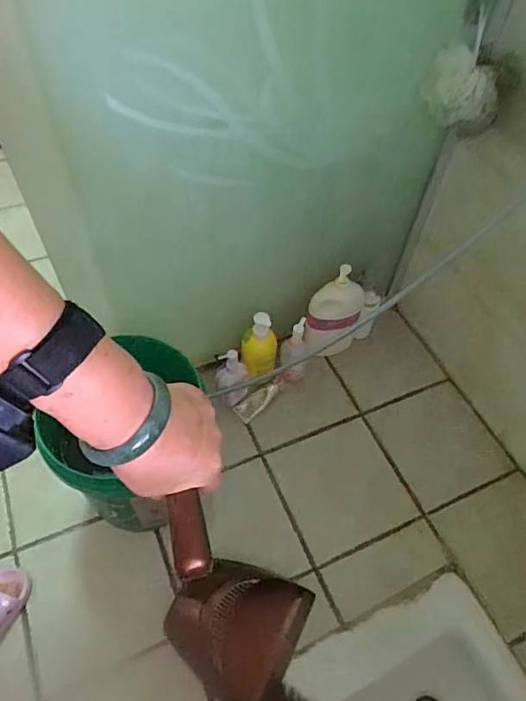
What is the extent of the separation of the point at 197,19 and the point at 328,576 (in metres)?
1.098

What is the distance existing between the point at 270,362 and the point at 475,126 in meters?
0.719

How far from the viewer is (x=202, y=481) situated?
1.165 ft

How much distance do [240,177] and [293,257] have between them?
28.3cm

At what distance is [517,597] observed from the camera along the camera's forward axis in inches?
43.31

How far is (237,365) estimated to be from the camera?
122.6cm

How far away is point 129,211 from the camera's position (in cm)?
101.7

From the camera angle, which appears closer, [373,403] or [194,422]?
[194,422]

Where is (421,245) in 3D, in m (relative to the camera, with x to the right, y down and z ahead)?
(0.421, -0.279, 1.306)

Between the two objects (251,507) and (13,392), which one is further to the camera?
(251,507)

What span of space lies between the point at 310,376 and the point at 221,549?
20.35 inches

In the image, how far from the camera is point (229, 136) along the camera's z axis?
0.952 m

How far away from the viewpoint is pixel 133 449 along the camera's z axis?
31.1 centimetres

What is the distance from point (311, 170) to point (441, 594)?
1.008m

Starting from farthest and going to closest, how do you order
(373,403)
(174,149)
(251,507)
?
(373,403) > (251,507) > (174,149)

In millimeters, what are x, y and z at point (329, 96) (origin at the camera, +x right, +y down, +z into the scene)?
(139, -531, 1022)

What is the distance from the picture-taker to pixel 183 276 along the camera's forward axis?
119.2cm

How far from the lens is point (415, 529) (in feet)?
3.935

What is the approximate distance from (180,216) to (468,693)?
48.65 inches

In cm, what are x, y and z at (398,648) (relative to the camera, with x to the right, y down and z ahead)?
(28.6, 62.7, 103.3)

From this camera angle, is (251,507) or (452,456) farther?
(452,456)

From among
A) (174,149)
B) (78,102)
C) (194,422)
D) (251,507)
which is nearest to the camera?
(194,422)

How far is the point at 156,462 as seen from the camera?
32.6cm
